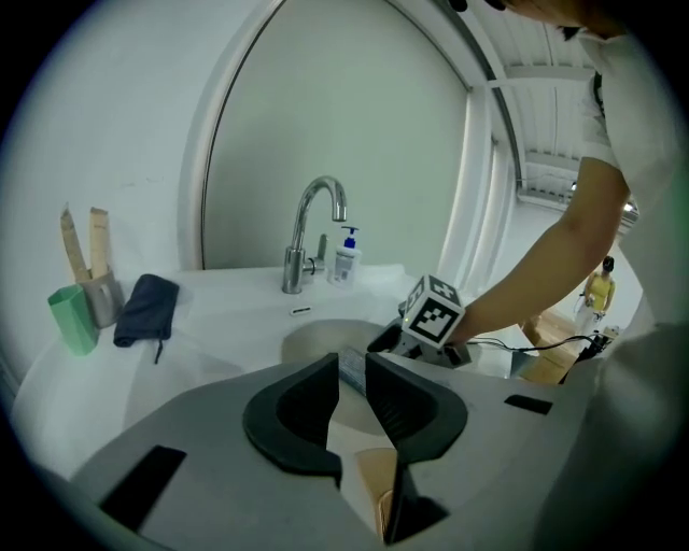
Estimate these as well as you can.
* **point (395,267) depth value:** 0.702 m
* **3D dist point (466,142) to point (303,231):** 1.641 m
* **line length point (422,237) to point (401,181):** 0.405 m
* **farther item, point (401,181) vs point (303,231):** Point (401,181)
